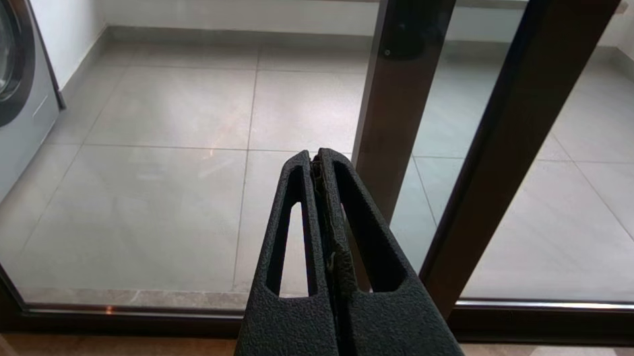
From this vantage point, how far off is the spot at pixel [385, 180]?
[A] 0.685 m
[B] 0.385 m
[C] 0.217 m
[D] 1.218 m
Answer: A
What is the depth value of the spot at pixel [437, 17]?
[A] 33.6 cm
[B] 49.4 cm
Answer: B
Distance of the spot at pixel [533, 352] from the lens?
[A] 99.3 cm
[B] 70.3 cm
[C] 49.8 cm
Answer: A
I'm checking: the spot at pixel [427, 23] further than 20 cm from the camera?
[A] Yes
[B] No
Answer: A
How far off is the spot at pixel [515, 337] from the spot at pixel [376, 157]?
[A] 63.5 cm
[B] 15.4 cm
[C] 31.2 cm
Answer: A
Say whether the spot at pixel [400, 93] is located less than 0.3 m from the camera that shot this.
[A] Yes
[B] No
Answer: B
